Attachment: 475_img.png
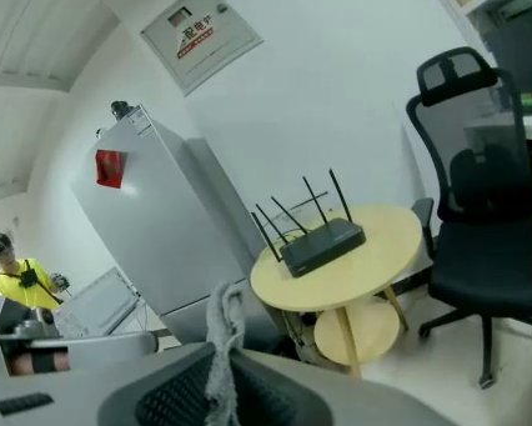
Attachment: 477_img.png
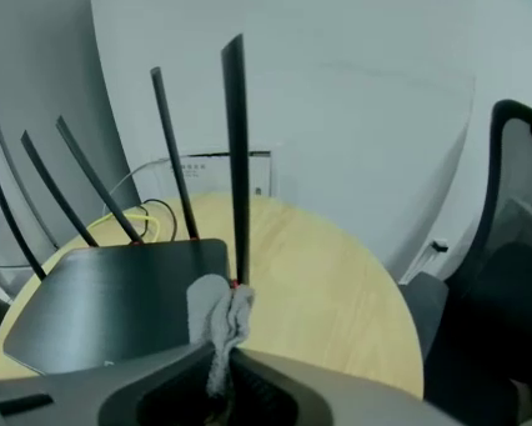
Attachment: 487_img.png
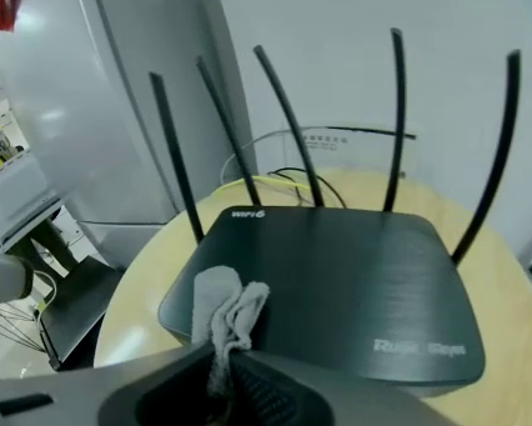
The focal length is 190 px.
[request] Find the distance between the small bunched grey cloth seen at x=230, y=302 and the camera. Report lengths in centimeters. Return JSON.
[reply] {"answer_cm": 11.0}
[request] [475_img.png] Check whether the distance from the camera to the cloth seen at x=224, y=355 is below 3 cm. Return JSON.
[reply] {"answer": false}
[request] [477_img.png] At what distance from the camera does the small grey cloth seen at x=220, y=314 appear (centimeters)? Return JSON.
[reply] {"answer_cm": 10.5}
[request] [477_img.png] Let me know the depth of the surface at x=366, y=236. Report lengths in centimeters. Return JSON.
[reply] {"answer_cm": 53.6}
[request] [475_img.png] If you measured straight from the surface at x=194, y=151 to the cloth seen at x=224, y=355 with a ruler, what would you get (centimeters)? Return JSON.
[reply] {"answer_cm": 105.0}
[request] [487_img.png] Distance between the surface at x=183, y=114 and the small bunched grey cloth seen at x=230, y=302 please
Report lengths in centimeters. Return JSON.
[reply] {"answer_cm": 48.4}
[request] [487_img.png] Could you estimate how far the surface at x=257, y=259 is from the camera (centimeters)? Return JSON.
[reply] {"answer_cm": 16.5}
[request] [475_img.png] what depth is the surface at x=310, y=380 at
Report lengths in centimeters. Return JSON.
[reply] {"answer_cm": 5.9}
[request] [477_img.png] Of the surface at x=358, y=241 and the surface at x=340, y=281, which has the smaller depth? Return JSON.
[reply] {"answer": "surface at x=340, y=281"}
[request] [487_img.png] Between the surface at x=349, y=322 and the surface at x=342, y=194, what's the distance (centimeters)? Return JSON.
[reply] {"answer_cm": 26.9}
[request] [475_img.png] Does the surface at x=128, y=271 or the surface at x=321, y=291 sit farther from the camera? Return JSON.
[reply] {"answer": "surface at x=128, y=271"}
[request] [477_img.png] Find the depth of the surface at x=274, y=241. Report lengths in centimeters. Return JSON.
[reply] {"answer_cm": 28.8}
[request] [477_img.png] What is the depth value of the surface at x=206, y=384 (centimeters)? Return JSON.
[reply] {"answer_cm": 7.6}
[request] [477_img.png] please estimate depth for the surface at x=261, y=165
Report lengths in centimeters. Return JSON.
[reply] {"answer_cm": 44.2}
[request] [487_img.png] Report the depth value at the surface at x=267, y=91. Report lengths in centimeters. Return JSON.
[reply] {"answer_cm": 45.7}
